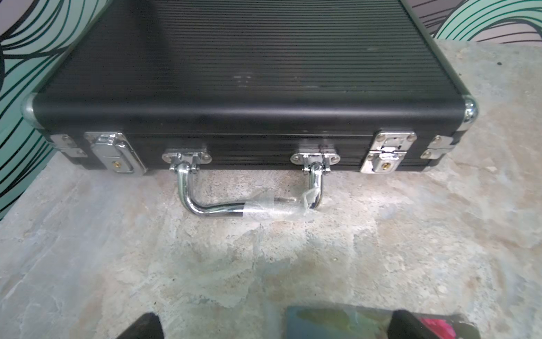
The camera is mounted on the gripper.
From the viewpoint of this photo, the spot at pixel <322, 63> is 17.4 cm away.
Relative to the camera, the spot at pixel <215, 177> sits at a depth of 19.7 cm.
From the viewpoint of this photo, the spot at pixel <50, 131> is 15.6 cm away.
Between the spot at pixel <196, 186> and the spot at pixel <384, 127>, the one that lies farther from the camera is the spot at pixel <196, 186>.
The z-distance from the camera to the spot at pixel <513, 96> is 25.1 cm.
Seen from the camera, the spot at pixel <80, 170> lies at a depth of 21.1 cm.
